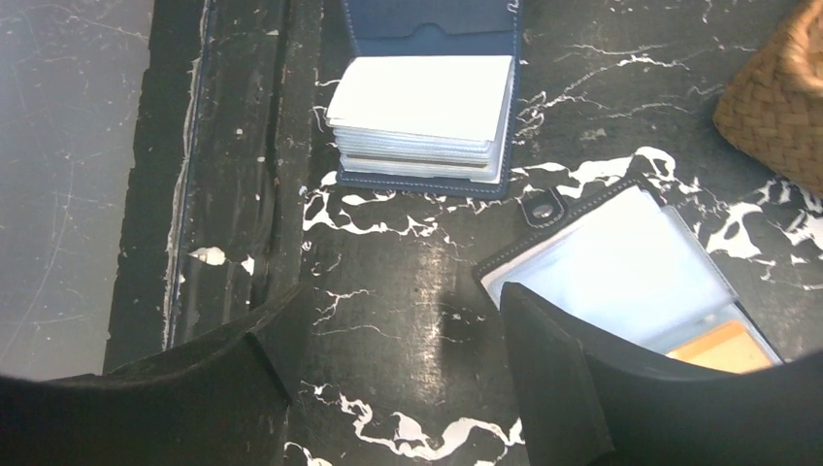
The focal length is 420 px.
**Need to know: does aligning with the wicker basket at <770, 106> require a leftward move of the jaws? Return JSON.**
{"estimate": false}

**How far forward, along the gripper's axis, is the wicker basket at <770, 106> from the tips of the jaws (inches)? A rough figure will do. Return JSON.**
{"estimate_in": 3}

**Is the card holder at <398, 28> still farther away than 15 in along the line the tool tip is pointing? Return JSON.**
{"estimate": false}

